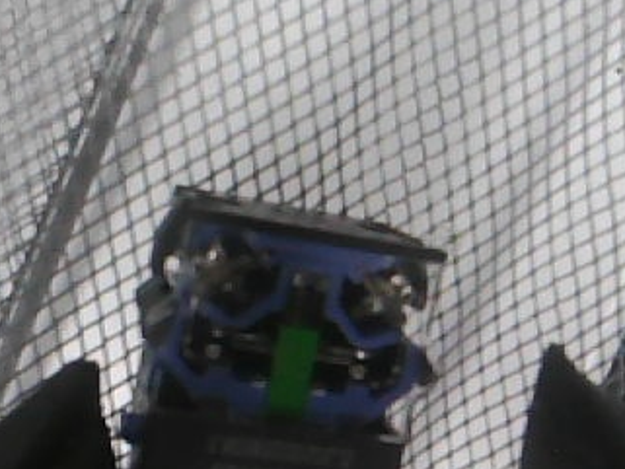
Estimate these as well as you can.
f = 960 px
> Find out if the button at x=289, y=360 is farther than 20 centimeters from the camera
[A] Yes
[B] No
B
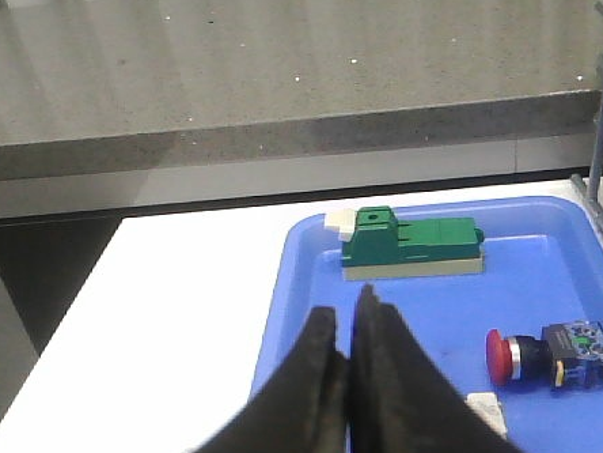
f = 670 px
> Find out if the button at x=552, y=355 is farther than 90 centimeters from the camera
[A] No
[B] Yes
A
